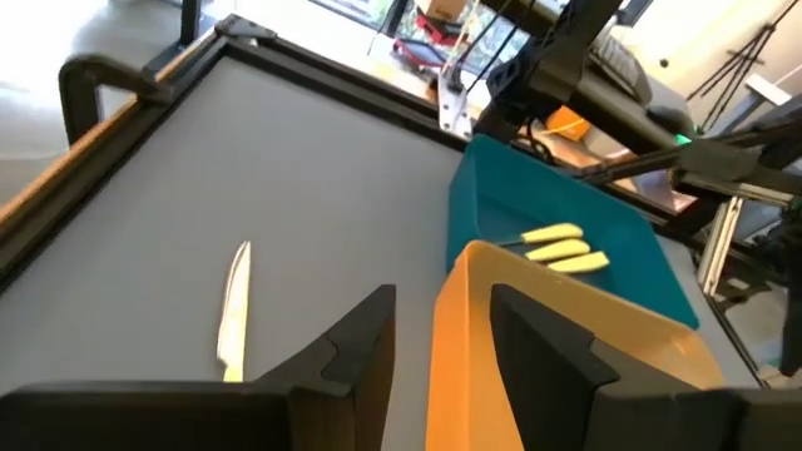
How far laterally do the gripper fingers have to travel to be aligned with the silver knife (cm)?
12.7 cm to the left
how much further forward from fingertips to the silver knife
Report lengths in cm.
about 14.5 cm
